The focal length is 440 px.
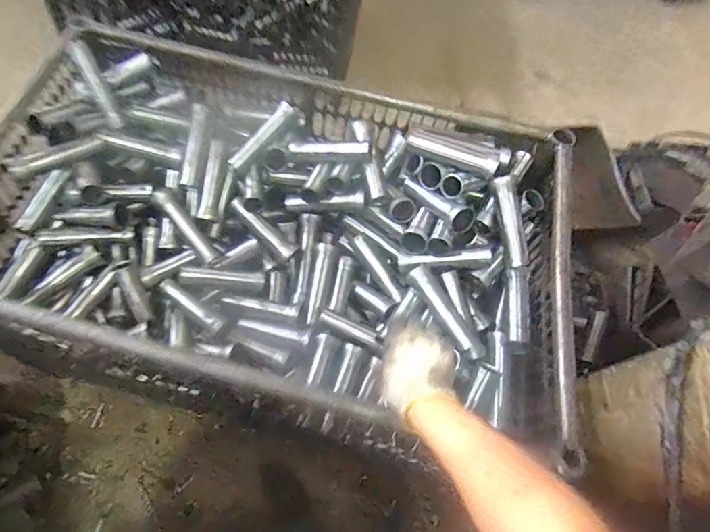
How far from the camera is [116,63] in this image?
94.5 cm

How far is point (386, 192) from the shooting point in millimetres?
989

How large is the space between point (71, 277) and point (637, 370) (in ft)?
3.404

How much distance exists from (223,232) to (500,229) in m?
0.621

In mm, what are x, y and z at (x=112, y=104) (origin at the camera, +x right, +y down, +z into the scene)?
(-550, -367, 930)

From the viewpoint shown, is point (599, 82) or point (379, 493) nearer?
point (379, 493)

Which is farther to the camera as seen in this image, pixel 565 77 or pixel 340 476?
pixel 565 77

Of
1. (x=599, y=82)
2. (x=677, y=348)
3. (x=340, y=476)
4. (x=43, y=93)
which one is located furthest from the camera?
(x=599, y=82)

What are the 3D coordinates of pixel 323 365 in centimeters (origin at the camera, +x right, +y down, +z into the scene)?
(-6.8, 20.6, 90.0)

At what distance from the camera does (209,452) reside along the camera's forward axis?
3.926 feet

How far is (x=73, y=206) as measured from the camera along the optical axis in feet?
2.985

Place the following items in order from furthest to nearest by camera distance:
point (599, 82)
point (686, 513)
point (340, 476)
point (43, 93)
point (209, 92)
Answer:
point (599, 82) > point (340, 476) > point (209, 92) > point (43, 93) > point (686, 513)

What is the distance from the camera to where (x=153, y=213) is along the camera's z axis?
1.006 metres

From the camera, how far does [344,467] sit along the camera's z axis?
1183 millimetres

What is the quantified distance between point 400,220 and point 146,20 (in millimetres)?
1202

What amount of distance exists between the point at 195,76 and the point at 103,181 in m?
0.332

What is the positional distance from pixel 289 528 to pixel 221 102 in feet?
3.704

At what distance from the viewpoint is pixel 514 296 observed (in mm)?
949

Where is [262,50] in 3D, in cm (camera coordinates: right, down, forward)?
(-34.4, -78.9, 157.1)

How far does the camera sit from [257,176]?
988 mm

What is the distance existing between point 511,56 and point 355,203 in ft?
5.427

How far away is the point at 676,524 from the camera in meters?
0.586

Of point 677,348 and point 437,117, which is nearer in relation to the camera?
point 677,348
